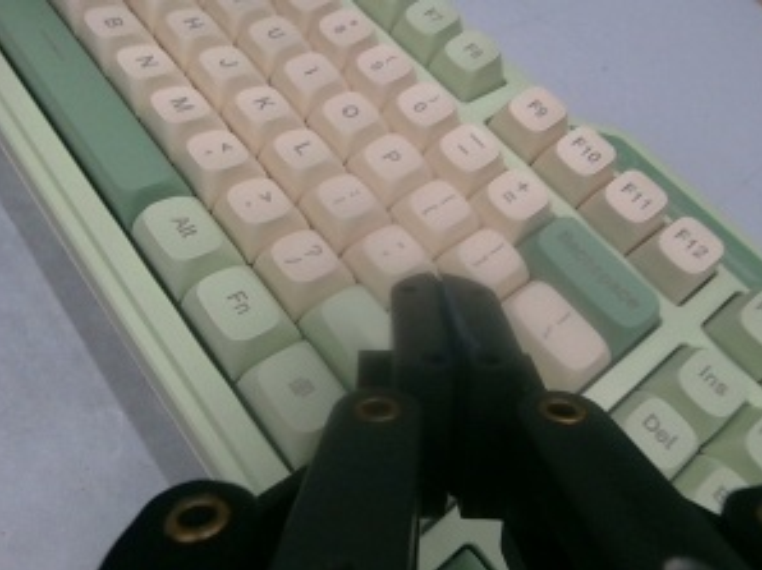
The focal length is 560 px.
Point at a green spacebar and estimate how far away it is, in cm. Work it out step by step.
Pixel: (131, 172)
Edges: (49, 119), (103, 80)
Apparent size = √((103 - 49)² + (119 - 80)²) = 67 px
Real size ≈ 1.7 cm
Distance = focal length × real size / apparent size = 560 × 1.7 / 67 = 14.2 cm
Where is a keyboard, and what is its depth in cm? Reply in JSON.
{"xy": [279, 152], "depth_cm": 14.3}
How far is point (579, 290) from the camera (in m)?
0.13
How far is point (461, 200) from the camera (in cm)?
14.3
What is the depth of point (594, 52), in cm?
25.6
